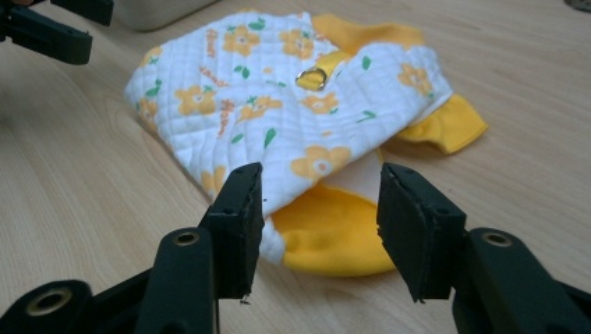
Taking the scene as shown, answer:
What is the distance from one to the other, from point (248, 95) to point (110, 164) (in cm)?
11.4

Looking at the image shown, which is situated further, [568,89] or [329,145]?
[568,89]

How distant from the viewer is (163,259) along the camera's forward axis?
2.39 inches

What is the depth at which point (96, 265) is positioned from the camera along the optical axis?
0.172m

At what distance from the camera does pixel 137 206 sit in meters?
0.195

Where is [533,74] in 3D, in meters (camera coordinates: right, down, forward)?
(0.188, -0.073, 0.237)

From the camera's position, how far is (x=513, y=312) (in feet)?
0.156

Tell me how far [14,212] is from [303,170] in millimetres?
201

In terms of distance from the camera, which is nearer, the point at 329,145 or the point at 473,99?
the point at 329,145

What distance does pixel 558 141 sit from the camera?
196mm

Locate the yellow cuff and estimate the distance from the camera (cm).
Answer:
[328,235], 14.6 cm

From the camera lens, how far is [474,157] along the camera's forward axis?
0.636ft

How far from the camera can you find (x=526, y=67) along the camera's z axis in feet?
0.799

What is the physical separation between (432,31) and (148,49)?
28.5 centimetres

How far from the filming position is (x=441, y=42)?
27.5 centimetres

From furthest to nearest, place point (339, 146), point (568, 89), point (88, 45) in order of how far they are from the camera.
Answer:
point (568, 89) → point (88, 45) → point (339, 146)

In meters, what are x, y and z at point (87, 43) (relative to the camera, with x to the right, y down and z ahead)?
(-0.138, -0.082, 0.199)

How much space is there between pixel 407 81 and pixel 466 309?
156 mm
